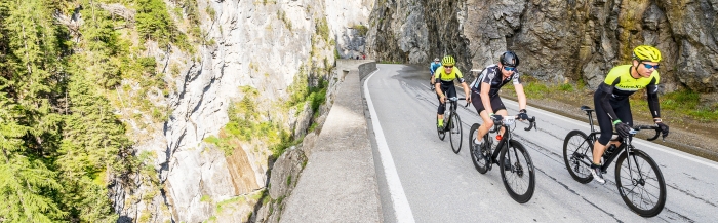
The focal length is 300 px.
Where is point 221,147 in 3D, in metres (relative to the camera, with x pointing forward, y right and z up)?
(50.81, -23.00, -5.98)

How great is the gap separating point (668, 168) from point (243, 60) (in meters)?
61.9

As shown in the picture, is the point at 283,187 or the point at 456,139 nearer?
the point at 456,139

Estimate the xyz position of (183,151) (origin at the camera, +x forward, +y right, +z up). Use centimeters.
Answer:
(4512, -2604, -592)

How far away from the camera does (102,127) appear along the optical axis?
3181 cm

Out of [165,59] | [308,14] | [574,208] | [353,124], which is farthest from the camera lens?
[308,14]

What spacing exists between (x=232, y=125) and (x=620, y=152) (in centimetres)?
5797

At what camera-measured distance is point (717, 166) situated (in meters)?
4.91

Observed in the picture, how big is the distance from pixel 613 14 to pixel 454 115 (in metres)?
12.7

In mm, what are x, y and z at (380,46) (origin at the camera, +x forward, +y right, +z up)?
(70000, 4829, 14841)

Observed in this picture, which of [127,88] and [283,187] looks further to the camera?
[127,88]

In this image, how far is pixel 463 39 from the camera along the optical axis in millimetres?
20766

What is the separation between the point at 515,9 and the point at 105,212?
37.7 meters

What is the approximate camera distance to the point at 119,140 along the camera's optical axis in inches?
1313

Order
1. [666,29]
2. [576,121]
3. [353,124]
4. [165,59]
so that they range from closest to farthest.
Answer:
[353,124] → [576,121] → [666,29] → [165,59]

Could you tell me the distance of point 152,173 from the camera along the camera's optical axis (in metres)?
37.2

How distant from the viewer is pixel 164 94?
42.2m

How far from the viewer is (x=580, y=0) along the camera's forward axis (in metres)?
15.2

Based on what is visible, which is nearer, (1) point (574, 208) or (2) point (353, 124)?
(1) point (574, 208)

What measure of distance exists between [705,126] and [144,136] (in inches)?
1846

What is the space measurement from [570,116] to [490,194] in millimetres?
6818

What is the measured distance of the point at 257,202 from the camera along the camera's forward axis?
4844 centimetres

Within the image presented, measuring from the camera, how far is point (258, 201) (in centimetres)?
4853
